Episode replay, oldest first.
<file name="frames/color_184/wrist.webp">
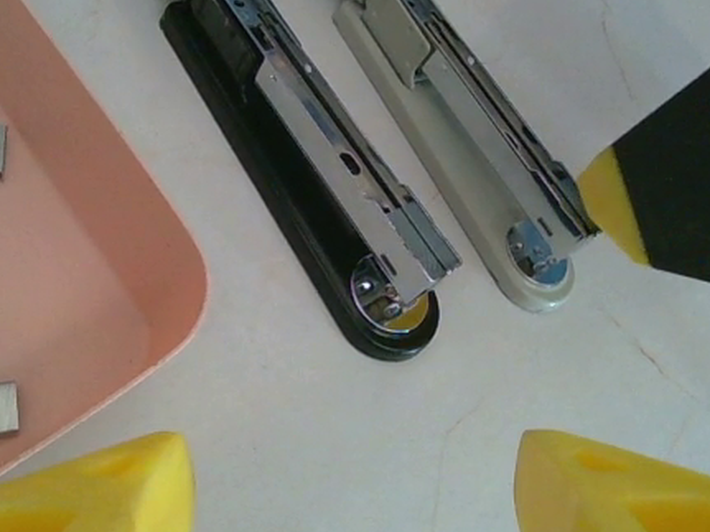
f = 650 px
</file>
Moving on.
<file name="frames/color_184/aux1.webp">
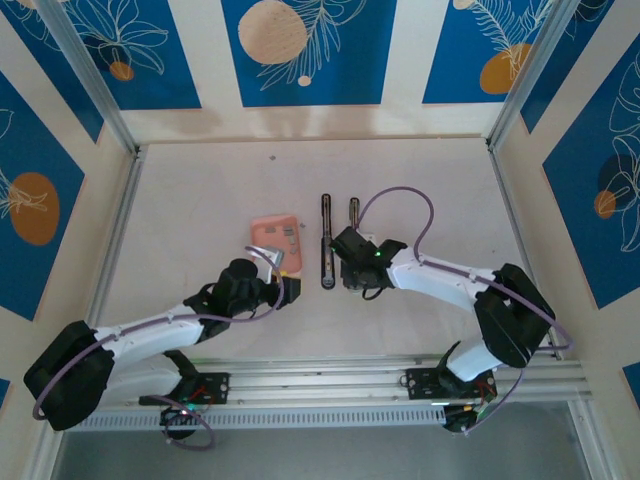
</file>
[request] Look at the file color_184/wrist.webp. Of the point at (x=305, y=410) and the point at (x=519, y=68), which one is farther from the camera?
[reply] The point at (x=519, y=68)
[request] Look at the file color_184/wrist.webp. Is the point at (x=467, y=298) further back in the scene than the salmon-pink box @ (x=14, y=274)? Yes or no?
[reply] Yes
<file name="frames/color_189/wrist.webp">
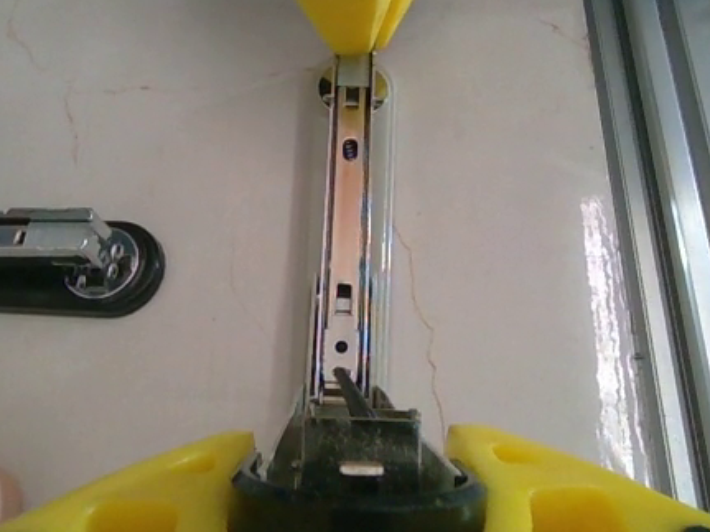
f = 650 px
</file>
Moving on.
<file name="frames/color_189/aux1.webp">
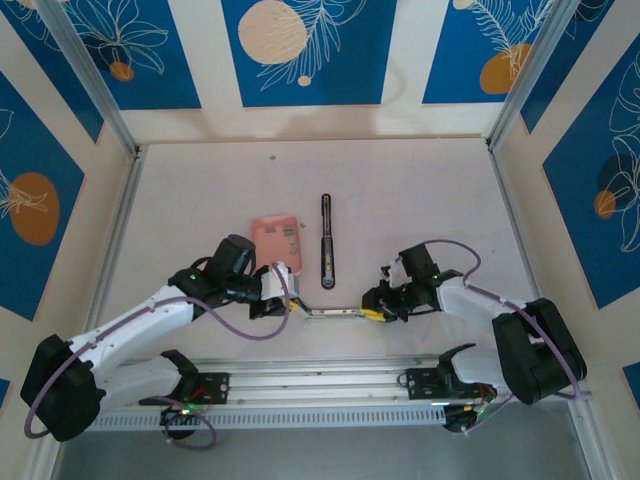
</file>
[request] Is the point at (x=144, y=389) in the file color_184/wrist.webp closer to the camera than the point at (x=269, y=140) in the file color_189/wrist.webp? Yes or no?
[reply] Yes
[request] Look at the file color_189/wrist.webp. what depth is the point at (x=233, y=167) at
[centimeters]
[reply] About 26.1 cm
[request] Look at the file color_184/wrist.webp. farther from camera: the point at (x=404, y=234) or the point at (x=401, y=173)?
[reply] The point at (x=401, y=173)
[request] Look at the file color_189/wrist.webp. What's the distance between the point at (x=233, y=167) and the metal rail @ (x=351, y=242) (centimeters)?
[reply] About 7.4 cm
